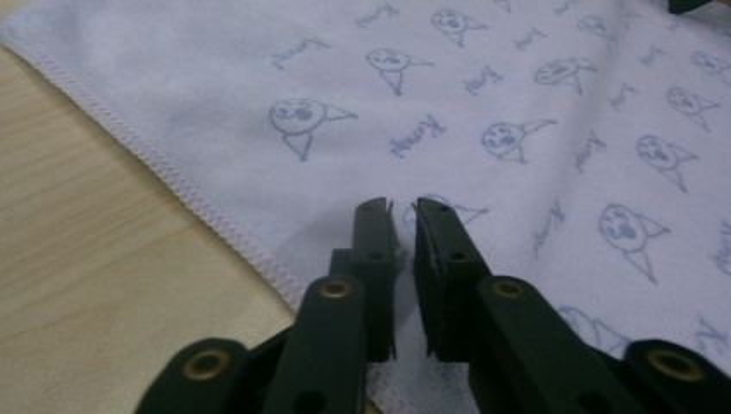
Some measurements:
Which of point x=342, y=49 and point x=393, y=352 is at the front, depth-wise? point x=393, y=352
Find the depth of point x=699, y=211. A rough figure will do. about 0.16 metres
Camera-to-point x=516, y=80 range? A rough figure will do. about 0.18 metres
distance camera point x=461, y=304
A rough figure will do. about 0.08 metres
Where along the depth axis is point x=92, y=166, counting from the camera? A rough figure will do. about 0.11 metres
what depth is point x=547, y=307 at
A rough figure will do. about 0.07 metres
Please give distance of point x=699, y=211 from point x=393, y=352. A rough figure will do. about 0.16 metres
